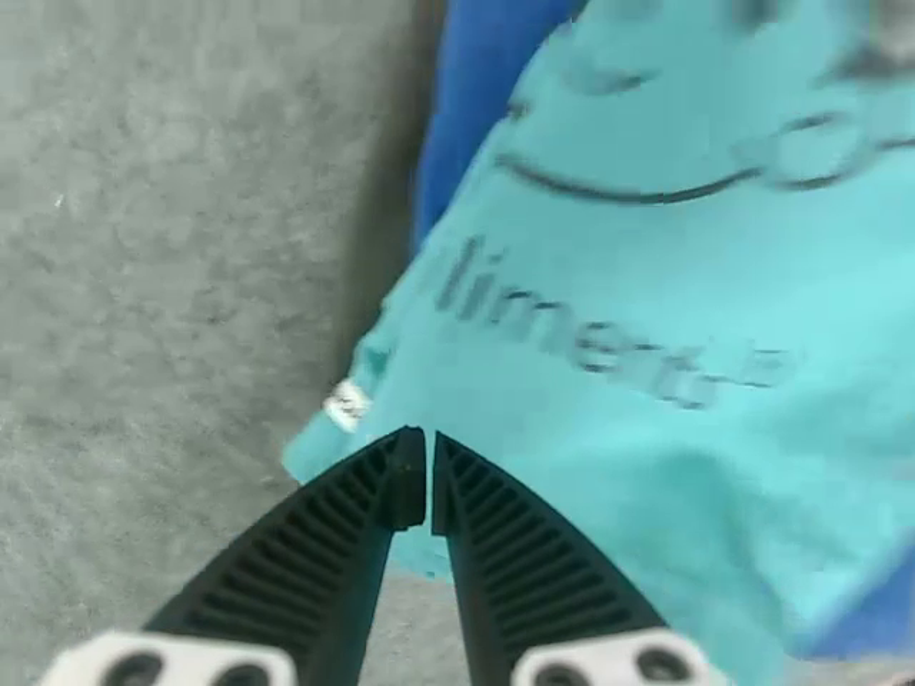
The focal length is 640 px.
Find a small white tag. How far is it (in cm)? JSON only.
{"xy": [348, 403], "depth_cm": 17.6}
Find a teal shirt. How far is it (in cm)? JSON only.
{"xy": [652, 310], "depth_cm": 17.0}
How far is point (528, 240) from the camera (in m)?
0.167
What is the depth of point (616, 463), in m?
0.175
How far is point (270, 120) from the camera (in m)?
0.190
